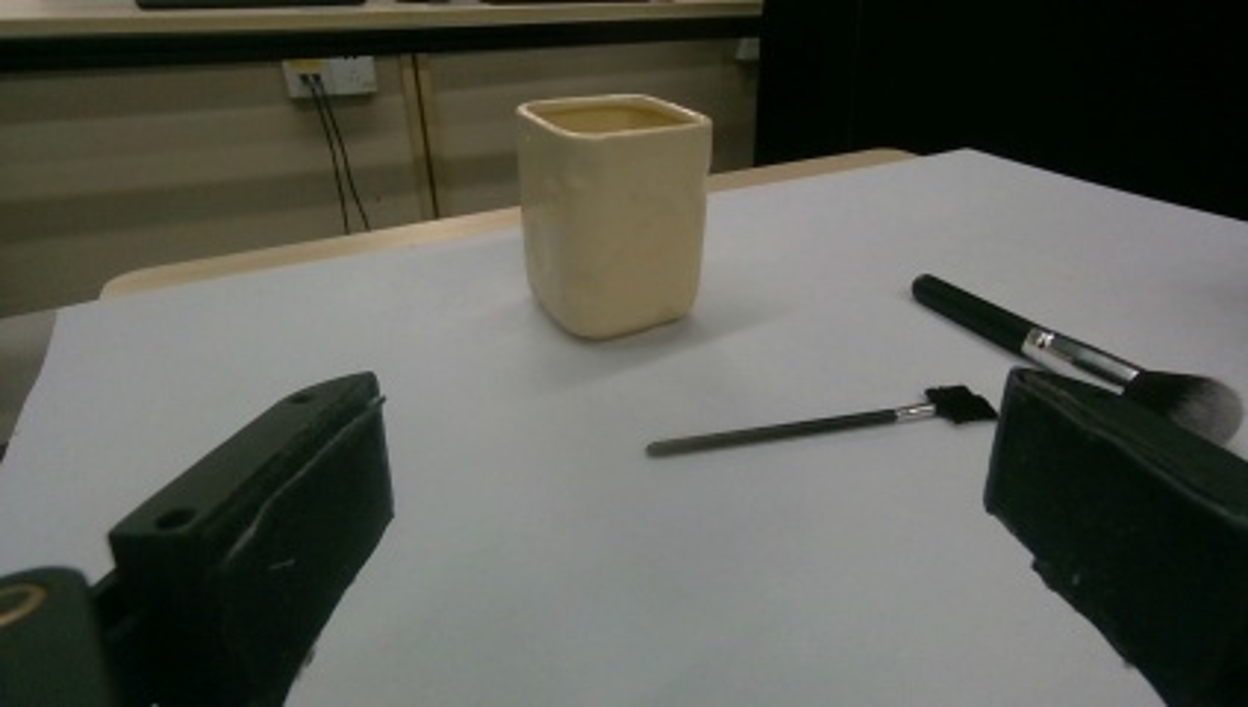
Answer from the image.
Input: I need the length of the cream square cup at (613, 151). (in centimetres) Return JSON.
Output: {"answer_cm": 13.5}
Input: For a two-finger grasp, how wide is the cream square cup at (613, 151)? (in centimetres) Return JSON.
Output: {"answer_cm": 9.5}
